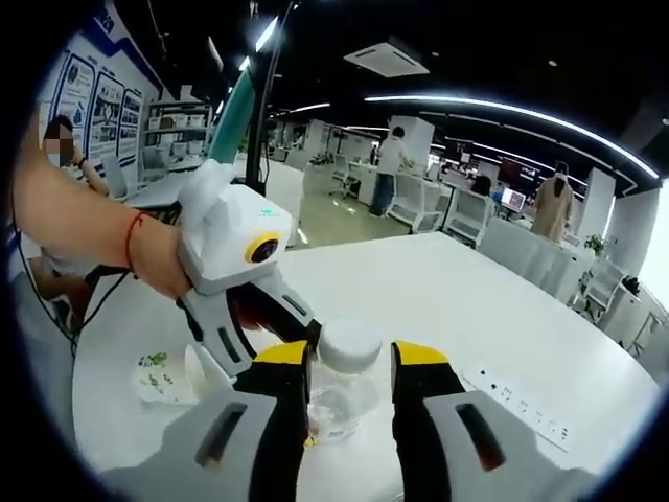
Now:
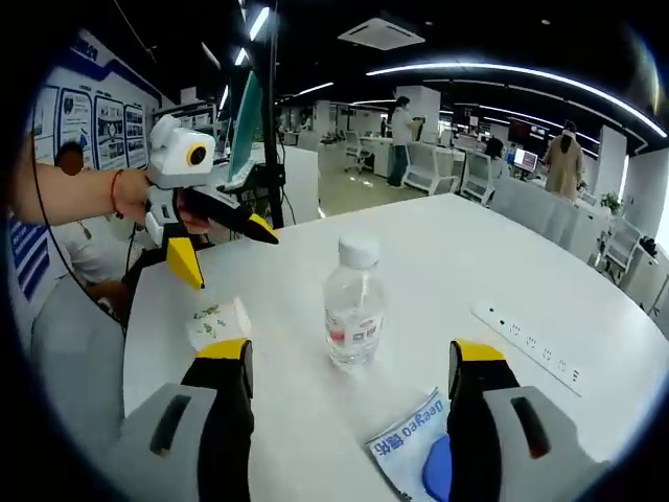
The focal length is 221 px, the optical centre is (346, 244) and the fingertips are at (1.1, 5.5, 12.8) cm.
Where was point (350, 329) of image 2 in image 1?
[327, 429]
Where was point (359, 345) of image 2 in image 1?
[336, 437]
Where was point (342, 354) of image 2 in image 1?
[316, 440]
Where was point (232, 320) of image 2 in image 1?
[180, 381]
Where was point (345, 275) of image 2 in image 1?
[329, 377]
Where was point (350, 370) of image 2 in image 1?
[323, 448]
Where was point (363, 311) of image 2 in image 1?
[345, 415]
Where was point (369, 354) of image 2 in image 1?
[347, 438]
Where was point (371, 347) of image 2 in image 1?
[350, 433]
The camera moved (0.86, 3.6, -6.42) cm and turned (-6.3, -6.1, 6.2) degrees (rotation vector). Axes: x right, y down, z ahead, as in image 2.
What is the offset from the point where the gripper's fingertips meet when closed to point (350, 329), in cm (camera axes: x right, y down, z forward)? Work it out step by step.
In image 1: (327, 429)
Lens distortion: too large to triangulate
Depth ≈ 18.7 cm
Right of the camera ≈ 0.4 cm
Down from the camera ≈ 7.7 cm
Offset = (right, down, depth) - fingertips = (0.4, 7.7, 18.7) - (1.1, 5.5, 12.8) = (-0.7, 2.2, 5.9) cm
Would the fingertips close on that exact spot? no
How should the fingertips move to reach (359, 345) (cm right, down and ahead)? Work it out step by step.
In image 1: (336, 437)
Lens distortion: too large to triangulate
Depth ≈ 20.0 cm
Right of the camera ≈ 1.2 cm
Down from the camera ≈ 10.0 cm
Offset = (right, down, depth) - fingertips = (1.2, 10.0, 20.0) - (1.1, 5.5, 12.8) = (0.1, 4.5, 7.2) cm
Would the fingertips close on that exact spot? no
